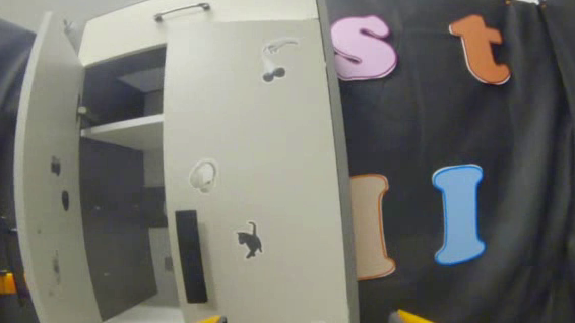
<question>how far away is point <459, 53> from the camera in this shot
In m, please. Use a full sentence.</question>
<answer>Measured from the camera, point <459, 53> is 0.870 m away.</answer>
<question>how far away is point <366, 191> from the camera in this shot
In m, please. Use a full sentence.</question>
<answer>Measured from the camera, point <366, 191> is 0.847 m away.</answer>
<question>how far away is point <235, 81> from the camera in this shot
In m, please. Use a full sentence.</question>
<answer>Measured from the camera, point <235, 81> is 0.483 m away.</answer>
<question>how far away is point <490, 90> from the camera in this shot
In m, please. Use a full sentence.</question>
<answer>Measured from the camera, point <490, 90> is 0.849 m away.</answer>
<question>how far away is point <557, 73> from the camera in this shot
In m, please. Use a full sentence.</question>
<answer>Measured from the camera, point <557, 73> is 0.791 m away.</answer>
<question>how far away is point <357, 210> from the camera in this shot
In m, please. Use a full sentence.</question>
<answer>Measured from the camera, point <357, 210> is 0.843 m away.</answer>
